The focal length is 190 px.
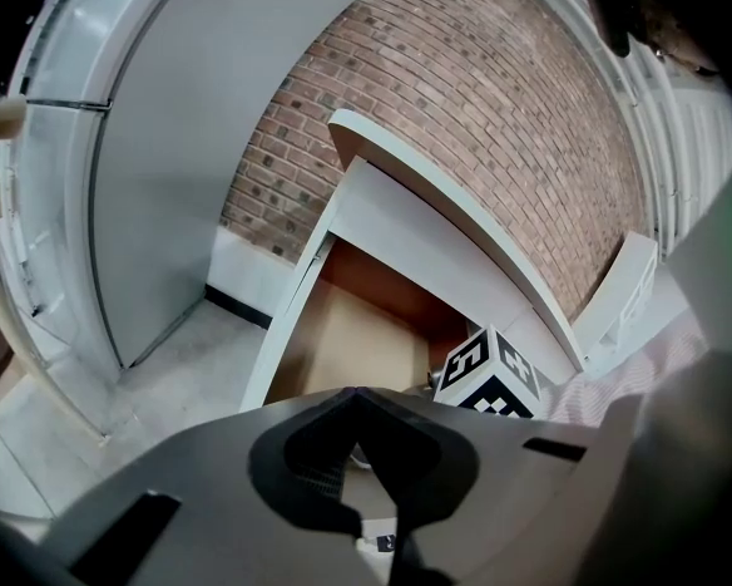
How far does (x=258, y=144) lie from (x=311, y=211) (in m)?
0.32

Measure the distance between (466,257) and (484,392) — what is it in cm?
14.8

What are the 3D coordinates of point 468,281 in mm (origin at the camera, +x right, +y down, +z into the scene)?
(127, -14, 222)

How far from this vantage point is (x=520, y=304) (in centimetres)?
24.5

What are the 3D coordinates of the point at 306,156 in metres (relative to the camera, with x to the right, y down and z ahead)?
(-0.203, -0.485, 0.566)

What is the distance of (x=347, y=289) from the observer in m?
0.35

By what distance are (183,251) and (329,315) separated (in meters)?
0.55

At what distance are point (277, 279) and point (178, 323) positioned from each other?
442 mm

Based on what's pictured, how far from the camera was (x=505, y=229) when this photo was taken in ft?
2.43

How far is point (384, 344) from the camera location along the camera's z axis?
1.116 feet

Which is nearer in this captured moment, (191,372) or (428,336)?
(428,336)

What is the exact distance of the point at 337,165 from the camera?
593 millimetres

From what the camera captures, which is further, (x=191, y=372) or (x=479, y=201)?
(x=479, y=201)

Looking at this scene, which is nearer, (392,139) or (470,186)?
(392,139)

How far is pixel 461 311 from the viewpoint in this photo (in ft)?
0.80

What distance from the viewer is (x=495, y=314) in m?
0.25

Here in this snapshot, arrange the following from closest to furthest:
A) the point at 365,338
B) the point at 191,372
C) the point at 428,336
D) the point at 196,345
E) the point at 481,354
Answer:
the point at 481,354 < the point at 365,338 < the point at 428,336 < the point at 191,372 < the point at 196,345

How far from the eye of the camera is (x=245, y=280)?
0.73m

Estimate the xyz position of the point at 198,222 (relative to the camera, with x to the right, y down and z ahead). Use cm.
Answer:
(-52.7, -22.9, 45.6)

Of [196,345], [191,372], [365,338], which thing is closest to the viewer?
[365,338]

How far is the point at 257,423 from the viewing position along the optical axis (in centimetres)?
6.0

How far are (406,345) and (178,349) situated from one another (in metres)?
0.76

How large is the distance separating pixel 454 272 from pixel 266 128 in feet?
2.55
